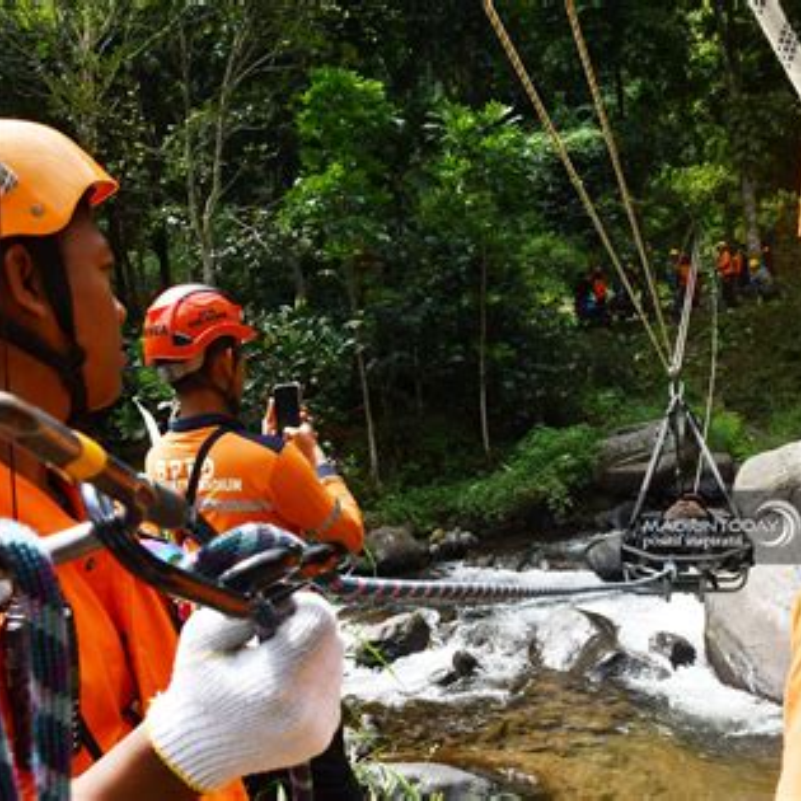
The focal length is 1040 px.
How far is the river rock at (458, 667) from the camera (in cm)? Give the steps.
Endpoints: (467, 650), (444, 687)
Actual size ≈ 35.4 cm
Apparent size = √((467 - 444)² + (687 - 650)²) = 44 px
Distance from the camera = focal length × actual size / apparent size = 1040 × 35.4 / 44 = 836.7 cm
